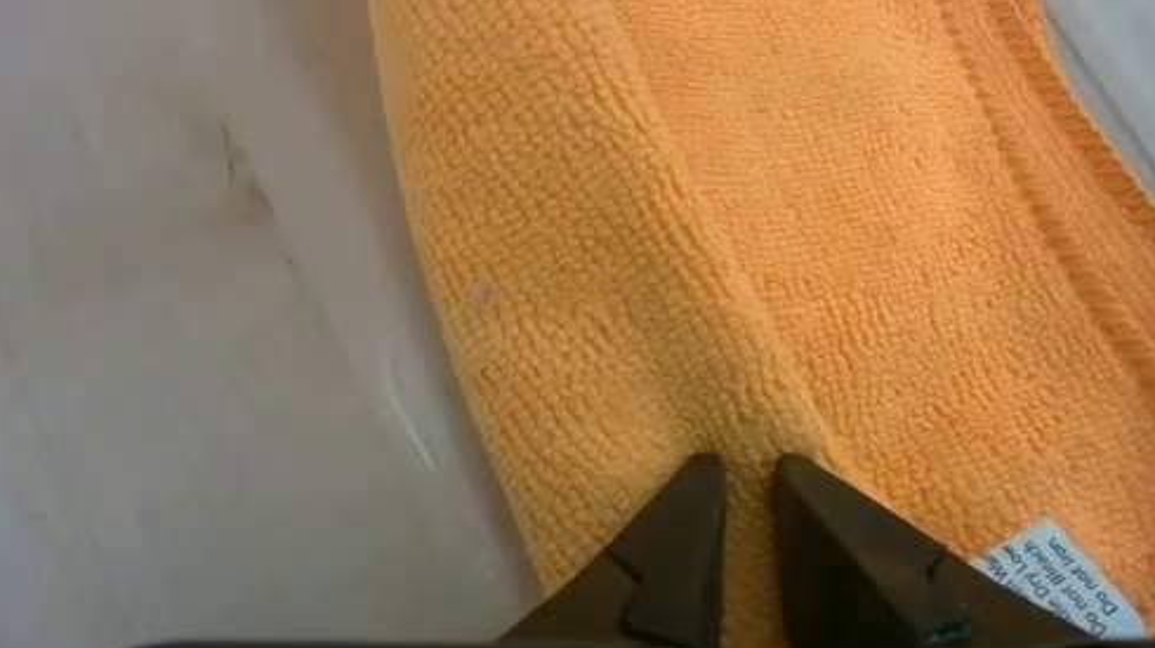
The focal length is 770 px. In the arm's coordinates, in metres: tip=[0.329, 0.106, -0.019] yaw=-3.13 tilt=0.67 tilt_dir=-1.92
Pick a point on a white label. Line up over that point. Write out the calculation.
White label: at (1066, 580)
Going straight down, the gripper lands at: (739, 485)
Offset right in the image ≈ 0.052 m
Offset up in the image ≈ -0.014 m
Image right, in the arm's axes = (cos(yaw), sin(yaw)) = (cos(-3.13), sin(-3.13)) = (-1.000, -0.012)
Image up, in the arm's axes = (-sin(yaw), cos(yaw)) = (0.012, -1.000)
Move = offset right × image right + offset up × image up = 0.052 × (-1.000, -0.012) + (-0.014) × (0.012, -1.000) = (-0.052, 0.013) m
New position = tip + move = (0.329, 0.106) + (-0.052, 0.013) = (0.277, 0.119) m
Distance to move = √((-0.052)² + 0.013²) = 0.054 m
Lined up already (within 0.02 m)? 0.054 ≥ 0.02, so no
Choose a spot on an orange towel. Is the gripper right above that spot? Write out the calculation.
Orange towel: at (741, 432)
Going straight down, the gripper lands at: (739, 485)
Offset right in the image ≈ -0.003 m
Offset up in the image ≈ 0.006 m
Image right, in the arm's axes = (cos(yaw), sin(yaw)) = (cos(-3.13), sin(-3.13)) = (-1.000, -0.012)
Image up, in the arm's axes = (-sin(yaw), cos(yaw)) = (0.012, -1.000)
Move = offset right × image right + offset up × image up = -0.003 × (-1.000, -0.012) + 0.006 × (0.012, -1.000) = (0.003, -0.006) m
New position = tip + move = (0.329, 0.106) + (0.003, -0.006) = (0.332, 0.100) m
Distance to move = √(0.003² + (-0.006)²) = 0.007 m
Lined up (within 0.02 m)? 0.007 < 0.02, so yes
